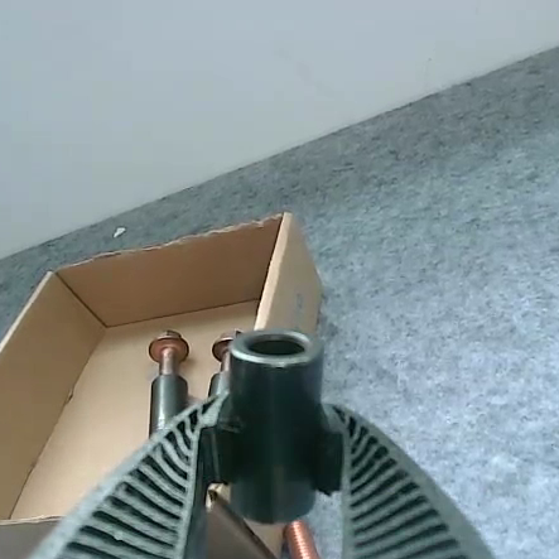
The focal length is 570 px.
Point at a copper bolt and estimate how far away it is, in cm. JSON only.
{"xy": [169, 350], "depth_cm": 29.8}
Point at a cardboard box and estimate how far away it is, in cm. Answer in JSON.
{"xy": [54, 410], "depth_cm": 31.3}
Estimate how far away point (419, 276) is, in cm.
29.6
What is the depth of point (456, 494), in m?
0.208
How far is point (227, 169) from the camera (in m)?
0.462
